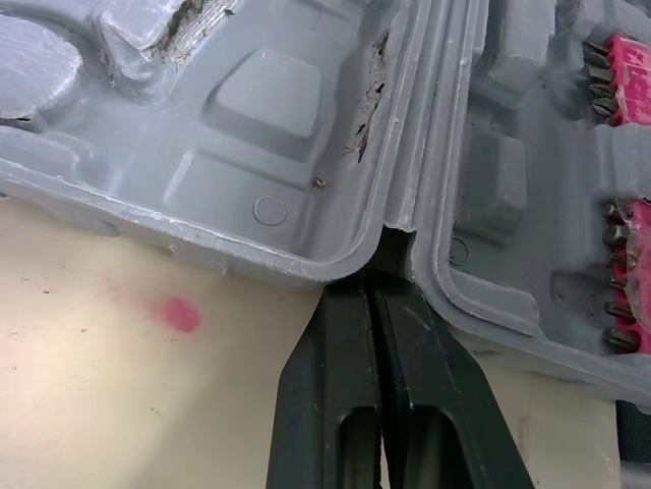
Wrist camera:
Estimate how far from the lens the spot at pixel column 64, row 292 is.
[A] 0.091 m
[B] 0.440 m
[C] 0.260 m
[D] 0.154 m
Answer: [A] 0.091 m
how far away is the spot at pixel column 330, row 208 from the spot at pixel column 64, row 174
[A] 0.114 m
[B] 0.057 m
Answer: [B] 0.057 m
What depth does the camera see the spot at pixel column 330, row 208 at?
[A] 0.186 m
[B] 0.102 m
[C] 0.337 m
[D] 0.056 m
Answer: [B] 0.102 m
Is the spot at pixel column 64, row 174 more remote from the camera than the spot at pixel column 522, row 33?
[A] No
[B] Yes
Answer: [A] No
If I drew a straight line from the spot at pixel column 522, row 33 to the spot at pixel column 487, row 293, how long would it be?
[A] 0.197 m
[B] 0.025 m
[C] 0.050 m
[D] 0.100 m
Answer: [D] 0.100 m
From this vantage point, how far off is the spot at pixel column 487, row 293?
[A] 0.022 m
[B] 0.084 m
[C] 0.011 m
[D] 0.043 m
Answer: [B] 0.084 m
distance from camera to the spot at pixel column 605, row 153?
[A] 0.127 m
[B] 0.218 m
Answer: [A] 0.127 m
